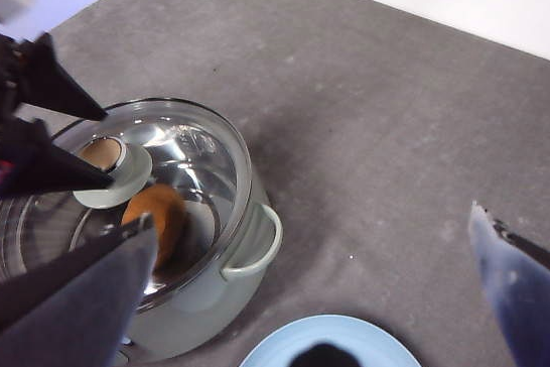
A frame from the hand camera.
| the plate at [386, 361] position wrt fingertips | 6.6cm to the right, 28.1cm down, 21.1cm forward |
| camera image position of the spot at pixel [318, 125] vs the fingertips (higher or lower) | higher |
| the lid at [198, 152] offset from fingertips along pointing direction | 35.4cm |
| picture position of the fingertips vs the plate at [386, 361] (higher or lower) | higher |
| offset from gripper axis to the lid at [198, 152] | 13.2cm to the left, 12.6cm down |
